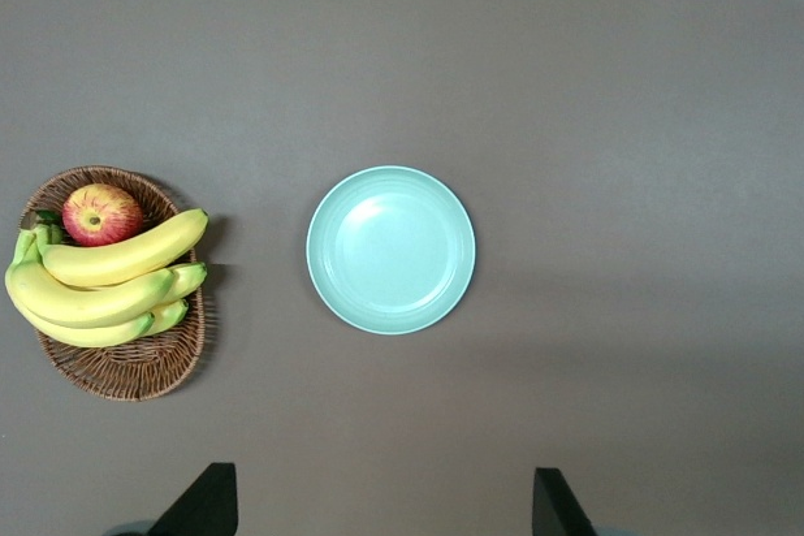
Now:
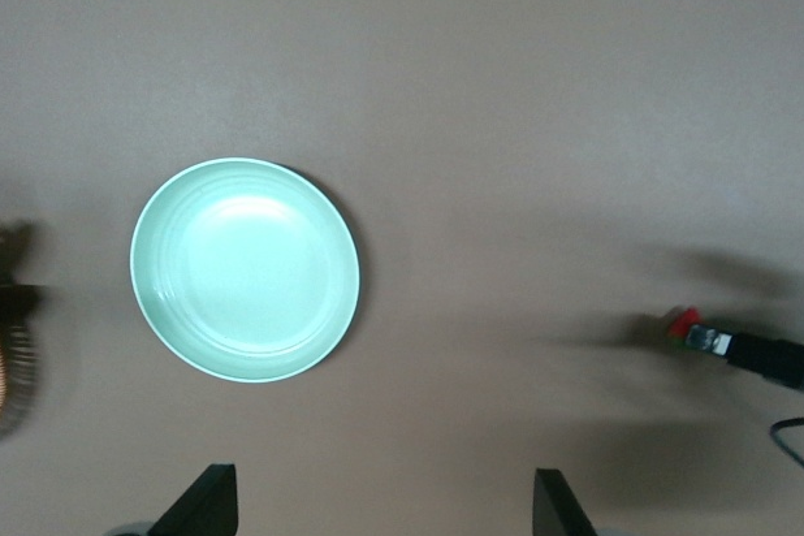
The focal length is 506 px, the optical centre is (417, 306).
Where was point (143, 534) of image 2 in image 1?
on the gripper
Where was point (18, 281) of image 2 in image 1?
[213, 261]
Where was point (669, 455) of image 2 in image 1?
[703, 393]
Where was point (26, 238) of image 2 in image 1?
[222, 229]
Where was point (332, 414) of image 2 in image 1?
[445, 363]
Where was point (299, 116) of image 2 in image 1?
[431, 137]
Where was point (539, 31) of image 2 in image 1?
[601, 77]
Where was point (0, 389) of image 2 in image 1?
[201, 342]
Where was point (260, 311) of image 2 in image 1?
[396, 281]
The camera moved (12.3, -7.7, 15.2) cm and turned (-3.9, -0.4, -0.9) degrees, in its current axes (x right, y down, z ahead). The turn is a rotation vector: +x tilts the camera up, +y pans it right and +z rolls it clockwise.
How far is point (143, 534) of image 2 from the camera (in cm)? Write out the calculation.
In image 1: it moves with the camera, so can't triangulate
Estimated depth ~ 11.3 cm
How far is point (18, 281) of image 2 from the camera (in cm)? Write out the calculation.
In image 1: (213, 261)
Lens distortion: small
With the camera's turn undone = (213, 261) rotated by (3.9, 0.4, 0.9) degrees = (216, 223)
Parallax in x = 216 - 18 = 198 px
Pixels from centre = 216 - 417 = -201 px
Depth = (focal length * move right - pixels from centre * move ahead) / parallax = (506 * 12.3 - (-201) * 15.2) / 198 = (6223.8 - (-3055.2)) / 198 = 9279 / 198 = 46.9 cm
